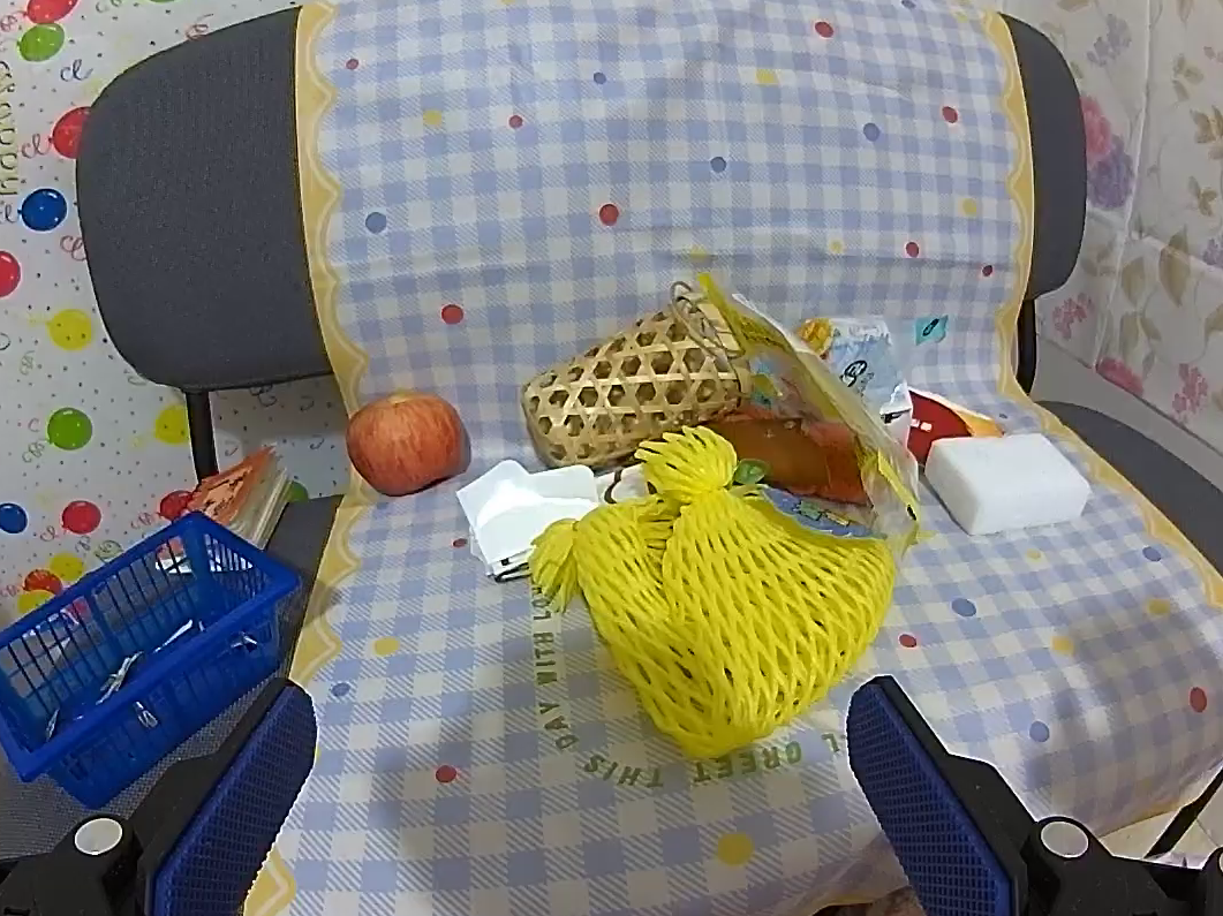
The estimated width of the apple is 3.2 inches.
The depth of the woven bamboo basket at (629,402) is 17.2 inches.
Comparing the apple and the white crumpled paper, the smaller distance from the camera belongs to the white crumpled paper.
Seen from the camera, of the blue plastic basket at (134,644) and the checked cloth the further one is the blue plastic basket.
